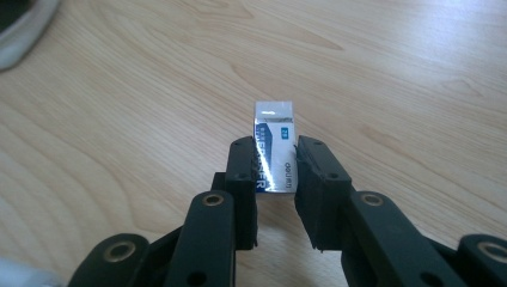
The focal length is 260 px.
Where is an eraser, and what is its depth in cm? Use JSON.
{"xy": [273, 151], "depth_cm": 9.6}
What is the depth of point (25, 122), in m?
0.161
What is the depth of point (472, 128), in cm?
14.0
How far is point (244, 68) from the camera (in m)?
0.171
